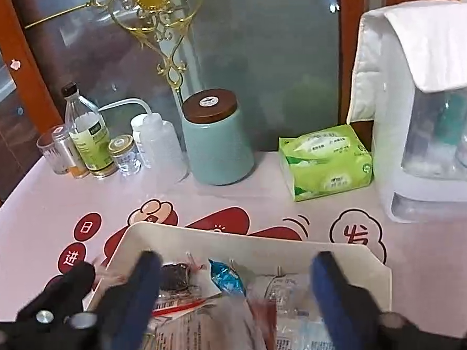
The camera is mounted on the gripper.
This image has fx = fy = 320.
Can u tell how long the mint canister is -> It's 155 mm long.
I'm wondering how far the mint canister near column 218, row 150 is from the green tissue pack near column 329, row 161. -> About 165 mm apart.
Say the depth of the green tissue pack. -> Approximately 447 mm.
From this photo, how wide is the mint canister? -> 96 mm, roughly.
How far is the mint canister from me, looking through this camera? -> About 485 mm from the camera.
